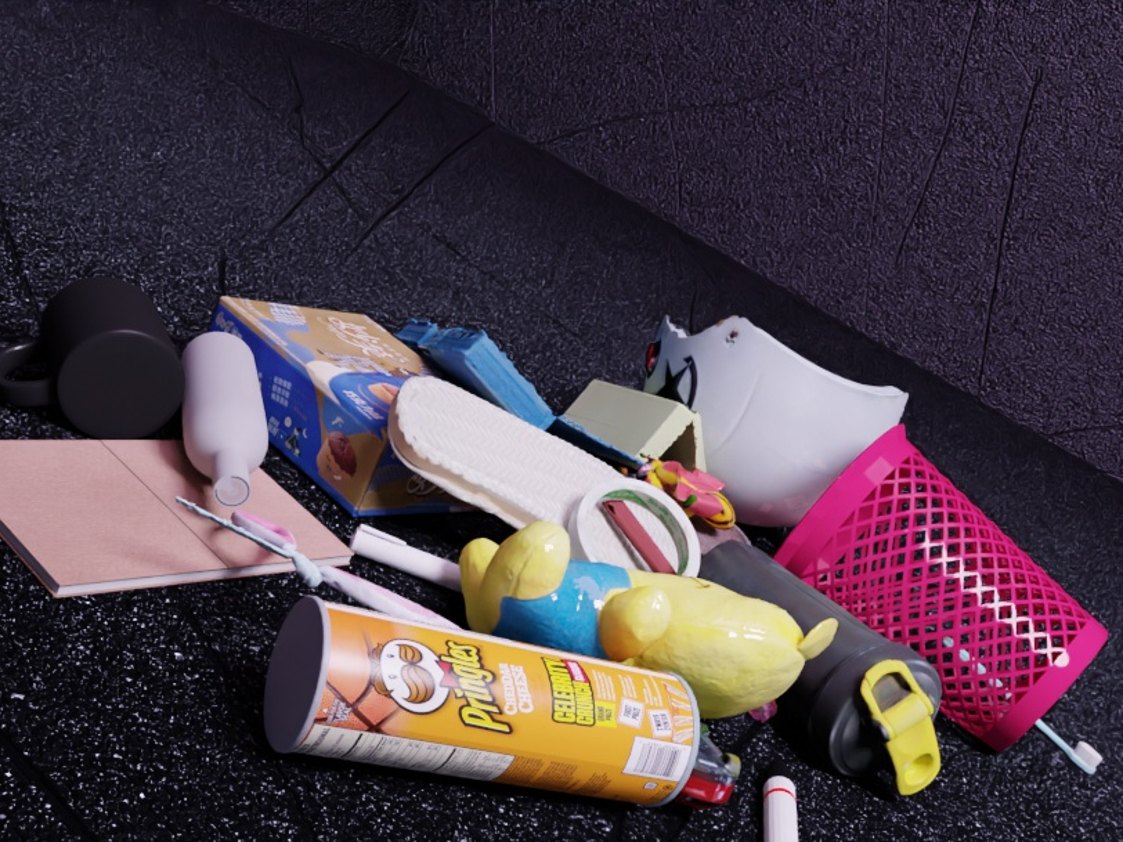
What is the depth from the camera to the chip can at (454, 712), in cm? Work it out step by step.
Opposite edges: (267, 671), (702, 737)
Actual size across the line of sight ≈ 22.6 cm
Size in the image = √((702 - 267)² + (737 - 671)²) = 440 px
Focal length ≈ 1270 px
Distance from the camera = focal length · actual size / size in the image = 1270 · 22.6 / 440 = 65.2 cm
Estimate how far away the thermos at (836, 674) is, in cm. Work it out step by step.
Opposite edges: (700, 575), (933, 729)
Actual size across the line of sight ≈ 19.8 cm
Size in the image = √((933 - 700)² + (729 - 575)²) = 279 px
Distance from the camera = focal length · actual size / size in the image = 1270 · 19.8 / 279 = 90.1 cm
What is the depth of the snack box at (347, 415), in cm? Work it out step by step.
Opposite edges: (222, 297), (466, 510)
Actual size across the line of sight ≈ 24.4 cm
Size in the image = √((466 - 222)² + (510 - 297)²) = 324 px
Distance from the camera = focal length · actual size / size in the image = 1270 · 24.4 / 324 = 95.6 cm
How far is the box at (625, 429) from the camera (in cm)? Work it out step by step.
Opposite edges: (563, 413), (705, 454)
Actual size across the line of sight ≈ 13.3 cm
Size in the image = √((705 - 563)² + (454 - 413)²) = 148 px
Distance from the camera = focal length · actual size / size in the image = 1270 · 13.3 / 148 = 114.1 cm
